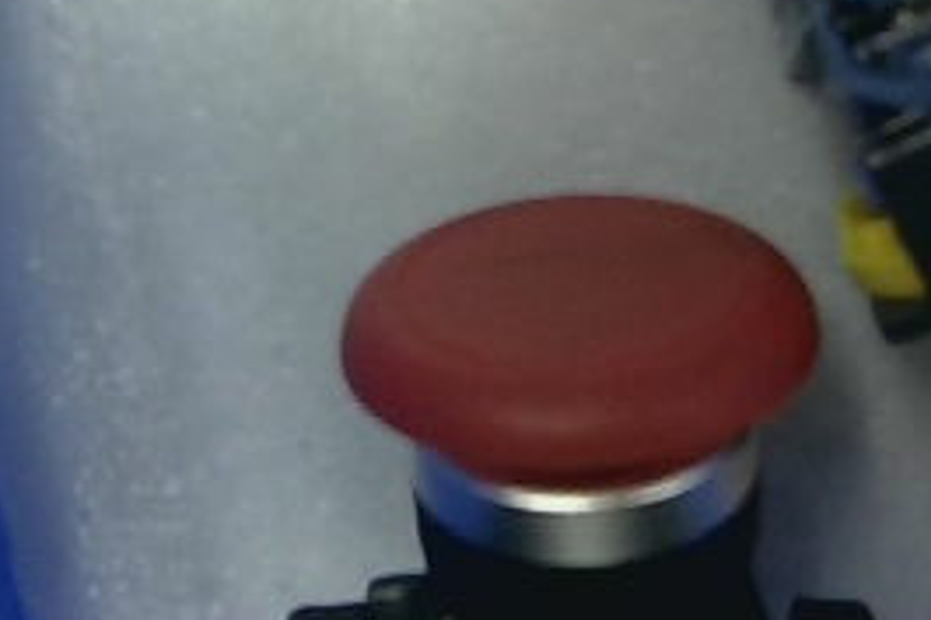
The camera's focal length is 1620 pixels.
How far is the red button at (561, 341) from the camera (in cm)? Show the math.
True size ≈ 4.3 cm
Edge pixels: (344, 341), (817, 341)
Size in the image = 817 − 344 = 473 px
Depth = focal length × true size / size in the image = 1620 × 4.3 / 473 = 14.7 cm
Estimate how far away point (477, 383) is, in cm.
14.0
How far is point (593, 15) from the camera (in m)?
0.171
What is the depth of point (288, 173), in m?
0.178
